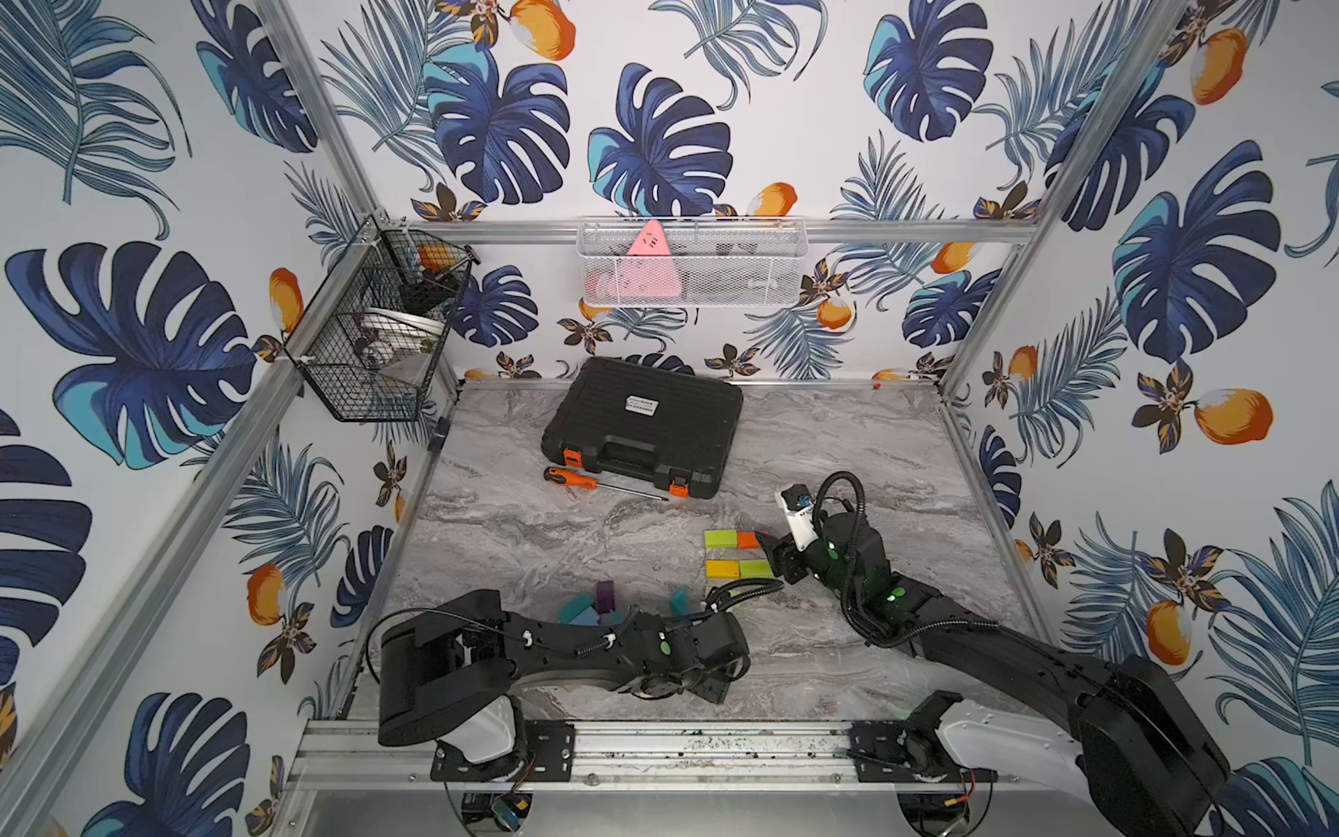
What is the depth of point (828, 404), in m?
1.212
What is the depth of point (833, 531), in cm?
65.5
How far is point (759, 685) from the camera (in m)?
0.823
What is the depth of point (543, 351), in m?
1.226
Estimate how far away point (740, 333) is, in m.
1.178
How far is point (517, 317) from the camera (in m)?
1.145
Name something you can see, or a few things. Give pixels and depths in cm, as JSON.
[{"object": "black plastic tool case", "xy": [672, 430], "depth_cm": 104.3}, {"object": "orange handled screwdriver", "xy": [554, 476], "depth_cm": 104.4}]
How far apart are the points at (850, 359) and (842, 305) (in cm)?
16.9
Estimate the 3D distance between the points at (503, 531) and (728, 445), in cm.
47.1
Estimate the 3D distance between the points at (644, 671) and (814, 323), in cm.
84.3
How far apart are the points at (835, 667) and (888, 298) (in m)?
0.738
